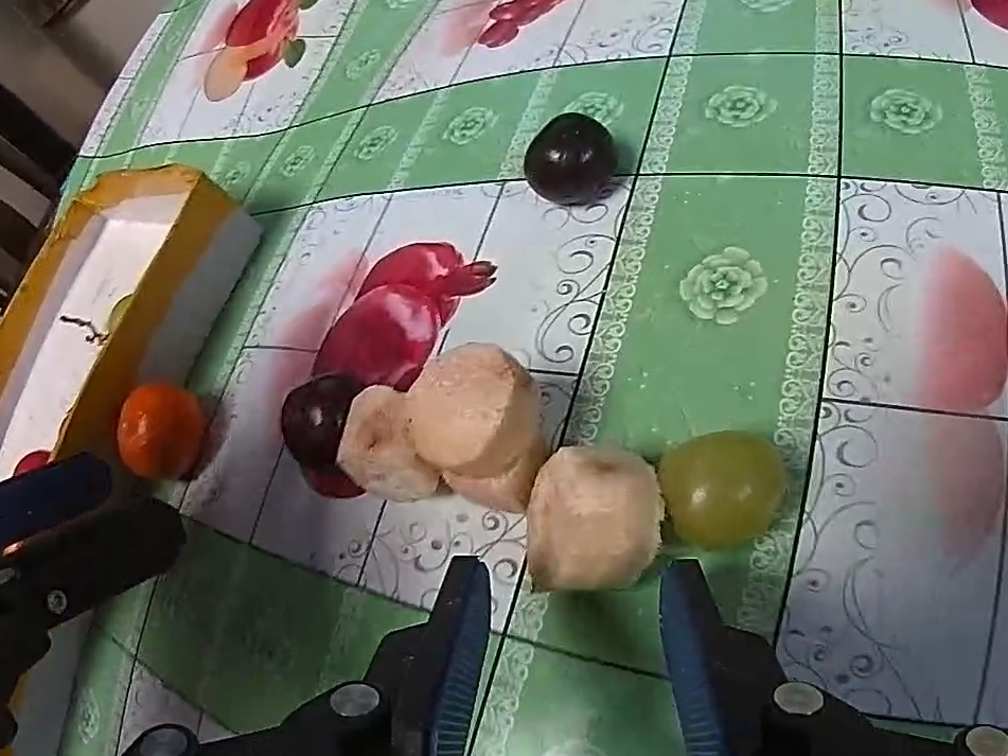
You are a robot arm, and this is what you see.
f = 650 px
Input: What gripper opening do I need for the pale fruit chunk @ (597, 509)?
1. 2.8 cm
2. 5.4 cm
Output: 1
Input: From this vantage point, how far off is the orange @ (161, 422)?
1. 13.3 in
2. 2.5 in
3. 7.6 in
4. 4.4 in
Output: 3
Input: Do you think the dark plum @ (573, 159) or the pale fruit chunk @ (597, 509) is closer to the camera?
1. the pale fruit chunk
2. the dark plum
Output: 1
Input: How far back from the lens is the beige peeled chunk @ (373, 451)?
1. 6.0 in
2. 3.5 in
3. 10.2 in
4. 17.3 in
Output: 1
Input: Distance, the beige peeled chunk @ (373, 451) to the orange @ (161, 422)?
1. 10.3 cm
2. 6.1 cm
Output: 1
